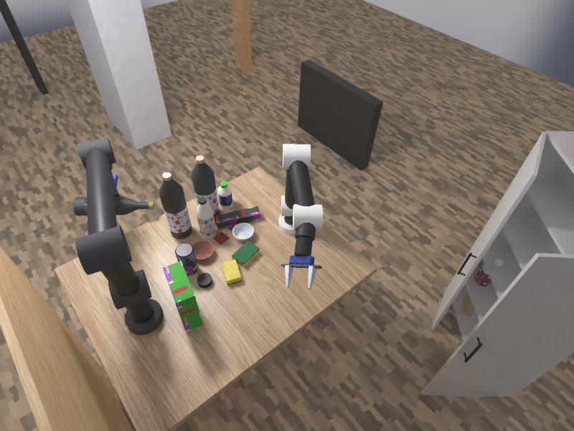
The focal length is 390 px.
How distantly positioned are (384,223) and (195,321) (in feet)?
5.881

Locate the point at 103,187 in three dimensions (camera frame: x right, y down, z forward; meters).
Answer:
(-0.537, -0.081, 1.144)

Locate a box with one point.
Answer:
[237, 217]

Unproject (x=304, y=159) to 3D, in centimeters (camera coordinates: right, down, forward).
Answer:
(5.7, -18.3, 126.6)

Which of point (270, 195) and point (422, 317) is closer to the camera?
point (270, 195)

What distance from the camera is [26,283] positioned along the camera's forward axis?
1385 mm

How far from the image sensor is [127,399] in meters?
1.177

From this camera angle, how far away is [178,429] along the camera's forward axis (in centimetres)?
185.0

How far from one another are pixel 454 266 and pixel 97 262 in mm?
2232

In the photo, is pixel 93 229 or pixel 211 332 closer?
pixel 93 229

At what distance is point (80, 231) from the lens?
264.2 cm

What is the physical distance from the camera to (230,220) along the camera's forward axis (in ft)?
5.329

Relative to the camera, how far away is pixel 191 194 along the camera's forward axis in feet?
9.544

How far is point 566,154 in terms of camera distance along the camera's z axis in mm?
1434

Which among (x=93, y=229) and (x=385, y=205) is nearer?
(x=93, y=229)

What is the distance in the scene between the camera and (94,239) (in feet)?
3.041

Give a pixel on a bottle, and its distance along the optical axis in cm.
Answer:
(205,184), 150.5 cm

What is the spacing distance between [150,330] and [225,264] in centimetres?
34.6

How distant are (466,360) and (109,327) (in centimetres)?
136.5
